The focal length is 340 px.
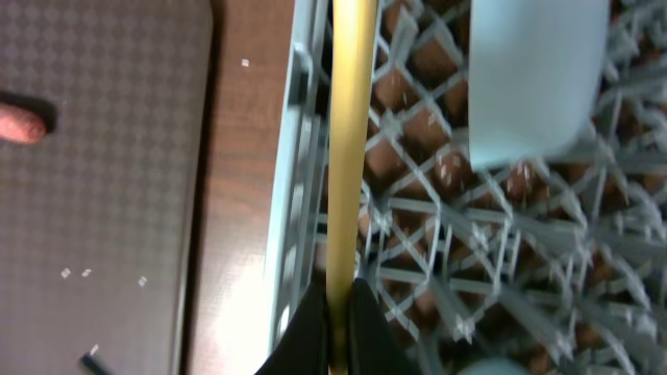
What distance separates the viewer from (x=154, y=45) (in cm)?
27.9

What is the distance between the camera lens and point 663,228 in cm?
23.6

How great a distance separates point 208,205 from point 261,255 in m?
0.062

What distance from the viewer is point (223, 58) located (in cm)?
27.6

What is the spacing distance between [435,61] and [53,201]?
1.132 ft

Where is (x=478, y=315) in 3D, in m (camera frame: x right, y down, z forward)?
(0.113, 0.099, 0.256)

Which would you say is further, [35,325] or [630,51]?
[35,325]

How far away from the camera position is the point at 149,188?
0.288 metres

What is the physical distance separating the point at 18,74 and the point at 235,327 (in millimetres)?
291

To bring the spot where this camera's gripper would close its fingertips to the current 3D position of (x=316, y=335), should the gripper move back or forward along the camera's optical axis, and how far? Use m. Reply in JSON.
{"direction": "back", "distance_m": 0.029}

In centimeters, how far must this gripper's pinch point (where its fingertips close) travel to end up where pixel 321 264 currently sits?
18.8

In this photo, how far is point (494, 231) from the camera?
9.86 inches

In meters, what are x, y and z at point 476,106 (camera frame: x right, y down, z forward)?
(0.064, -0.035, 0.148)

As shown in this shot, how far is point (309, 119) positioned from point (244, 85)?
10.8 cm

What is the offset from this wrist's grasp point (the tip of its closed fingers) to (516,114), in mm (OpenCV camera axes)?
(84, -67, 56)

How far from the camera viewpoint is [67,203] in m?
0.297

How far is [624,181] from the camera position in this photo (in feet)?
0.785

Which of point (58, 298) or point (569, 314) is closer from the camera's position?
point (569, 314)

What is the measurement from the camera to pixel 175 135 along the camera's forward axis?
282mm

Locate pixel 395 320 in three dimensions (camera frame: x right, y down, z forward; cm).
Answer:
(5.2, 10.7, 26.8)

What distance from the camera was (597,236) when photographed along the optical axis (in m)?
0.243

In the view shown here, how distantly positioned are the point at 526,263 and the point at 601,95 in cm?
13.1

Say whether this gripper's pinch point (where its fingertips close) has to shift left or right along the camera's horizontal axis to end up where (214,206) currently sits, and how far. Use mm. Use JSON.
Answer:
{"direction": "left", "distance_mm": 98}

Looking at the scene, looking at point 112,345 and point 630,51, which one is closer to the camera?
point 630,51
